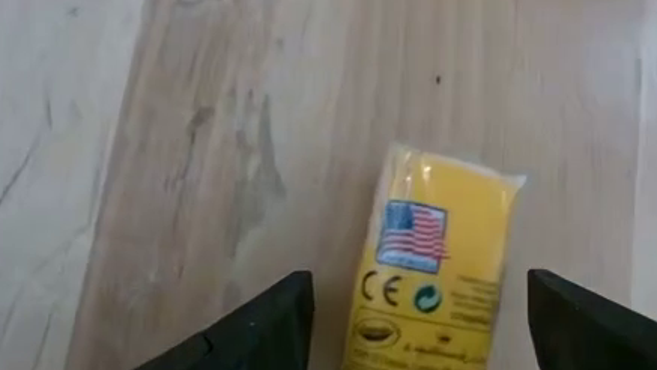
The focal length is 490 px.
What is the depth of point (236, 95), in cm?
12.3
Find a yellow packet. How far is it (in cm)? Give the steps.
Location: (439, 280)
Opposite edges: (351, 304), (494, 334)
Span in the image = √((494 − 351)² + (334 − 304)²) = 146 px
Actual span ≈ 3.1 cm
Depth = focal length × actual span / span in the image = 490 × 3.1 / 146 = 10.4 cm
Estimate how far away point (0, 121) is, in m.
0.106
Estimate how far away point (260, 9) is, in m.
0.126
